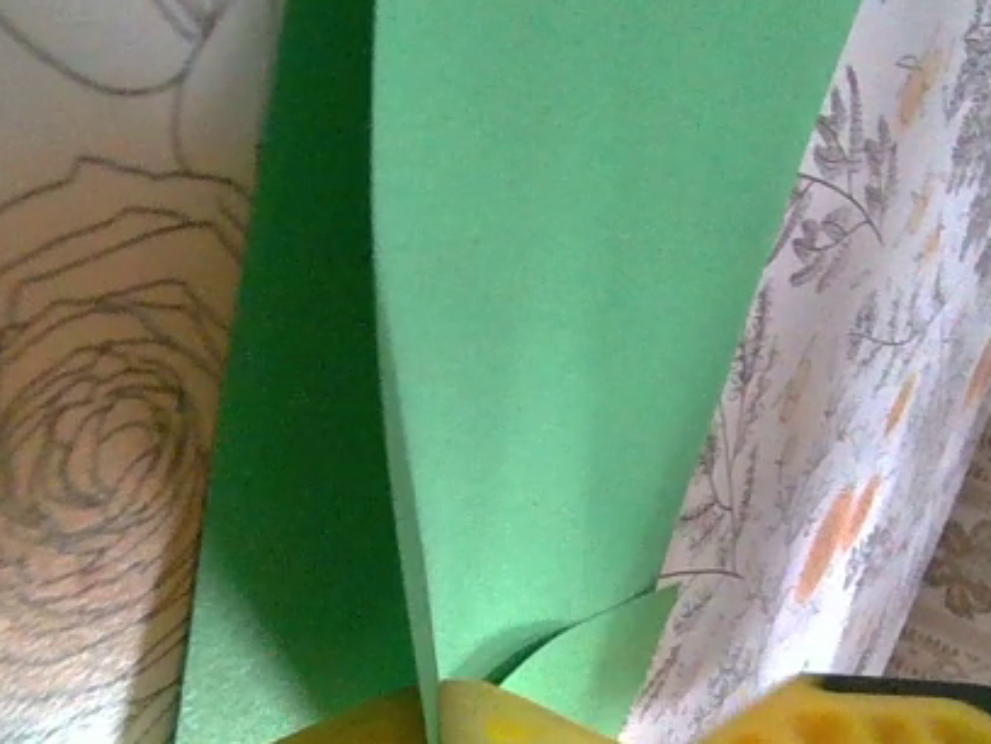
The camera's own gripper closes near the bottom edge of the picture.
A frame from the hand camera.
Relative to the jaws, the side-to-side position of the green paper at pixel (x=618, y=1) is 1.7 cm right.
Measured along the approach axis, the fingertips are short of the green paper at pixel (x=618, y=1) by 2.9 cm.
